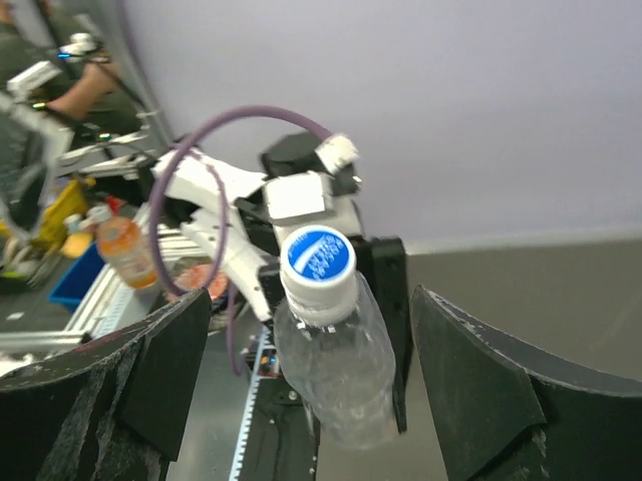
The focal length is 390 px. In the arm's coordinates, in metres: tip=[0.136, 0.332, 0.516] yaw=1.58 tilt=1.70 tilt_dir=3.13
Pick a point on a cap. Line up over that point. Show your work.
Cap: at (317, 255)
Spot straight below the gripper: (313, 306)
Gap right in the picture ≈ 0.004 m
Gap up in the picture ≈ 0.012 m
Picture right, in the arm's axes = (cos(yaw), sin(yaw)) = (cos(1.58), sin(1.58)) = (-0.009, 1.000)
Picture up, in the arm's axes = (-sin(yaw), cos(yaw)) = (-1.000, -0.009)
Move = gap right · picture right + gap up · picture up = 0.004 · (-0.009, 1.000) + 0.012 · (-1.000, -0.009) = (-0.012, 0.004) m
Target = tip + move = (0.136, 0.332) + (-0.012, 0.004) = (0.124, 0.336) m
Length of the move = √((-0.012)² + 0.004²) = 0.013 m
Lined up already (within 0.02 m)? 0.013 < 0.02, so yes
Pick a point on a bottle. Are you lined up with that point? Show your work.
Bottle: at (333, 345)
Spot straight below the gripper: (313, 306)
Gap right in the picture ≈ 0.003 m
Gap up in the picture ≈ 0.006 m, ignoring height (the point only appears below the landing spot because of the viewpoint)
Picture right, in the arm's axes = (cos(yaw), sin(yaw)) = (cos(1.58), sin(1.58)) = (-0.009, 1.000)
Picture up, in the arm's axes = (-sin(yaw), cos(yaw)) = (-1.000, -0.009)
Move = gap right · picture right + gap up · picture up = 0.003 · (-0.009, 1.000) + 0.006 · (-1.000, -0.009) = (-0.006, 0.003) m
Target = tip + move = (0.136, 0.332) + (-0.006, 0.003) = (0.130, 0.335) m
Length of the move = √((-0.006)² + 0.003²) = 0.007 m
Lined up (within 0.02 m)? 0.007 < 0.02, so yes
